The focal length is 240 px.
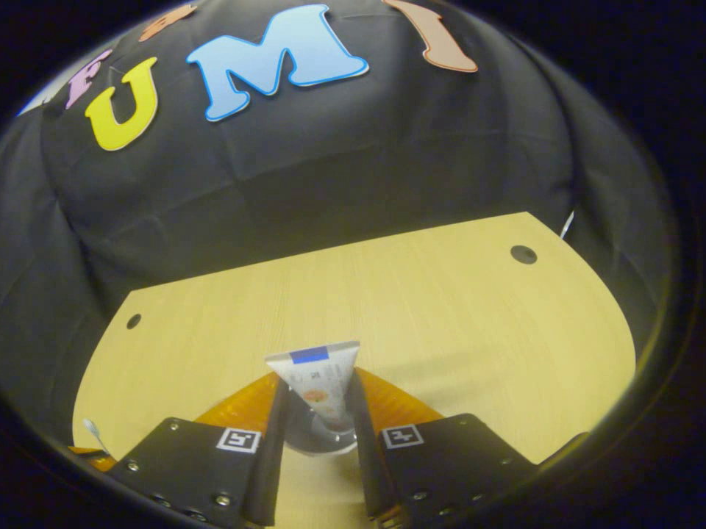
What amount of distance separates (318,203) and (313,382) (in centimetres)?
43.6

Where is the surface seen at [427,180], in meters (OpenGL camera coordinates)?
(0.173, 0.212, -0.482)

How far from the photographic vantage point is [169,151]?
357mm

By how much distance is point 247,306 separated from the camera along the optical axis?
374 mm

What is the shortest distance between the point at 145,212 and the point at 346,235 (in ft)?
1.77

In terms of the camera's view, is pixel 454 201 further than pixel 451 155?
Yes

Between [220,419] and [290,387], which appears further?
[290,387]

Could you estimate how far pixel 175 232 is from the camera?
18.95 inches

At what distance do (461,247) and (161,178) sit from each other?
68.9 cm

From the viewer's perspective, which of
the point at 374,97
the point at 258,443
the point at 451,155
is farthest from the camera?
the point at 451,155

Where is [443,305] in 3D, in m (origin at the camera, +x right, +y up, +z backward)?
(0.132, -0.065, -0.319)

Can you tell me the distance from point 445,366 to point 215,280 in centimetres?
47.2

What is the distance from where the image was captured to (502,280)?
0.33 metres

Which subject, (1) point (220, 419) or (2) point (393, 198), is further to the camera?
(2) point (393, 198)

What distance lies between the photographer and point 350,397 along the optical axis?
12.1cm

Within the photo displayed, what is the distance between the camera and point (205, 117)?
33.1cm

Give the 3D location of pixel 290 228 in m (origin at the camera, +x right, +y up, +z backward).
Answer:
(-0.140, 0.092, -0.513)

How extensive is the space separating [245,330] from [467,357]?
0.32m

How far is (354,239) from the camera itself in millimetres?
545

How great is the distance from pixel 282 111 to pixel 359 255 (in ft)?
1.19

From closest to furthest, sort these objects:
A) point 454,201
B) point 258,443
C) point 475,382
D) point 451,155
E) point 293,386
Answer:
point 258,443, point 293,386, point 475,382, point 451,155, point 454,201

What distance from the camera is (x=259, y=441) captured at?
0.188 feet

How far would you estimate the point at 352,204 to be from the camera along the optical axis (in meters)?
0.49
